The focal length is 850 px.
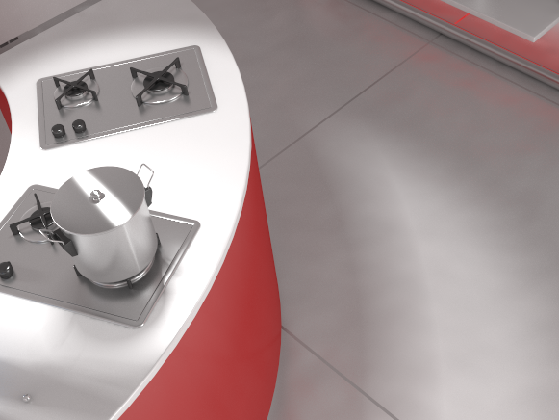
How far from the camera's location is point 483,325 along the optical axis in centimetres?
274

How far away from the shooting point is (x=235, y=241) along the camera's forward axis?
1.97m

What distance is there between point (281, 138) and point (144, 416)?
5.99ft

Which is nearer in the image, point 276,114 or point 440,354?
point 440,354

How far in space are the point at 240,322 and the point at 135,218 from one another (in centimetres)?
48

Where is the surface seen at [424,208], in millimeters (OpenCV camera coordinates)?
(530, -5, 3094)

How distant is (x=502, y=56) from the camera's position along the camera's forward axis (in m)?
3.56

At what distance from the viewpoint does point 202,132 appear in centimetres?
217

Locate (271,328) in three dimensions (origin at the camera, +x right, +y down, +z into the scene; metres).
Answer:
(-0.02, 0.34, 2.47)

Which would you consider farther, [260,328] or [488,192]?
[488,192]

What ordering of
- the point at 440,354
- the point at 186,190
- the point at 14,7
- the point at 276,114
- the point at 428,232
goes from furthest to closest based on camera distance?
the point at 14,7 > the point at 276,114 > the point at 428,232 > the point at 440,354 > the point at 186,190

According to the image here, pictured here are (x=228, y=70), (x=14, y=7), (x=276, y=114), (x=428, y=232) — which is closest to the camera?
(x=228, y=70)

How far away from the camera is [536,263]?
9.44 ft

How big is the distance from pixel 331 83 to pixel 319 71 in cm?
10

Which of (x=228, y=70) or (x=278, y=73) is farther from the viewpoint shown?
(x=278, y=73)

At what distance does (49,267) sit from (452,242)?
1.53 m

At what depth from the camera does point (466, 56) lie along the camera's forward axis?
366 centimetres

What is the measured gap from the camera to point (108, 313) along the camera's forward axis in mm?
1818

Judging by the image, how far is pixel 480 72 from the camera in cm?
358

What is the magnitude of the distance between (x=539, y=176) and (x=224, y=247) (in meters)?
1.66

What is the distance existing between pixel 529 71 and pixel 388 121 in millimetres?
652

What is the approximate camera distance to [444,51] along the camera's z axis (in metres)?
3.70

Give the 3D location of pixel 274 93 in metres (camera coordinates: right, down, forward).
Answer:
(-0.02, -0.49, 3.61)
